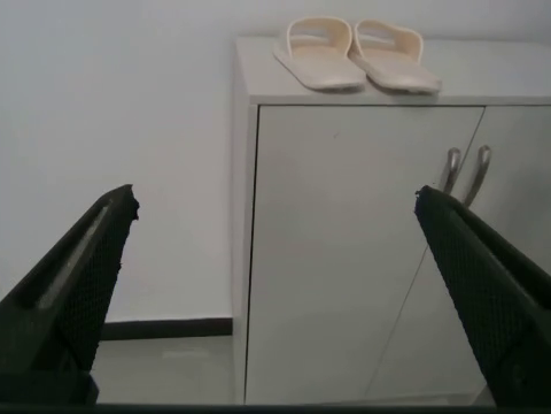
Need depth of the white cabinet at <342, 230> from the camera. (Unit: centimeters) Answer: 41.2 cm.
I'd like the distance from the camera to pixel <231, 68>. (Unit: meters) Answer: 0.523 m.
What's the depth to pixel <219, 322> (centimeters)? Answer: 78.8 cm.
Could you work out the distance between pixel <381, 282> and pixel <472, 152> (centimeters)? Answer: 18.7 cm.
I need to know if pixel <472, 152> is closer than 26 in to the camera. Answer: Yes.
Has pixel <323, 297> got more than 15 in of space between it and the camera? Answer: Yes.
